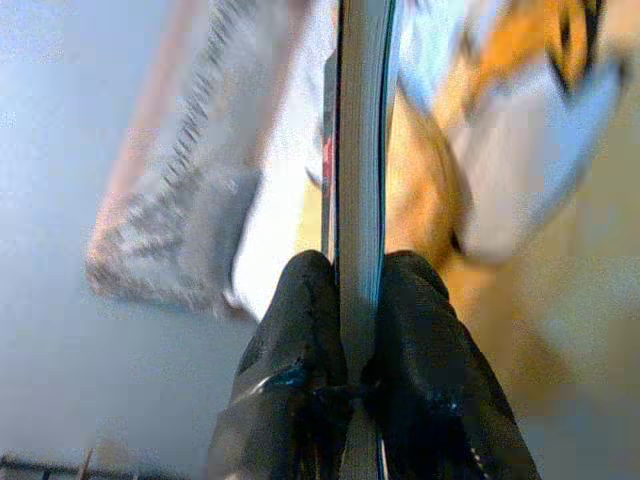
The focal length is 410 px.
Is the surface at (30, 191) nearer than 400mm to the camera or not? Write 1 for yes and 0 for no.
0
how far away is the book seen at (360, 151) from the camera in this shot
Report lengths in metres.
I'd estimate 0.072m.
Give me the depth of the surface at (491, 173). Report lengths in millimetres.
Looks like 224mm.
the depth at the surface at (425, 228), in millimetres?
Looks like 262mm.
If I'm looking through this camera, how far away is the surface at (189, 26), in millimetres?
The surface at (189, 26) sits about 828mm away.
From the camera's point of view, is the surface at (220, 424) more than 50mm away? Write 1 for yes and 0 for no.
1
